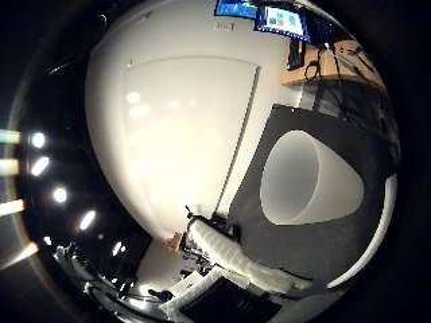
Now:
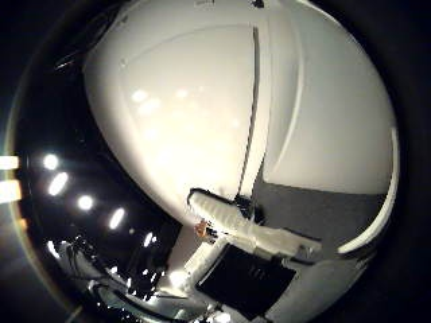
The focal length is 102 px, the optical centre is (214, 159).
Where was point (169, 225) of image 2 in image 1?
[138, 236]
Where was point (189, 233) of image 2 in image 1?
[159, 247]
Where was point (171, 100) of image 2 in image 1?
[168, 114]
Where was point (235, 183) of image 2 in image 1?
[212, 201]
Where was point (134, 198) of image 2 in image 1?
[106, 201]
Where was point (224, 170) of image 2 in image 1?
[204, 187]
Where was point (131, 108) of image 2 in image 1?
[125, 108]
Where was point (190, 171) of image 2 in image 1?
[171, 184]
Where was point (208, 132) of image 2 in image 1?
[195, 151]
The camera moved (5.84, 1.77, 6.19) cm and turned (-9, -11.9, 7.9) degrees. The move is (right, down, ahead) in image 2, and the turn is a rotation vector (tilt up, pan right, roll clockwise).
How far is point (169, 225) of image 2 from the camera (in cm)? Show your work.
Match in image 1: (138, 236)
Lens distortion: too large to triangulate
Depth ≈ 411.0 cm
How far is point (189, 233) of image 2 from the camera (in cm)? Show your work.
Match in image 1: (159, 247)
Lens distortion: too large to triangulate
Depth ≈ 462.8 cm
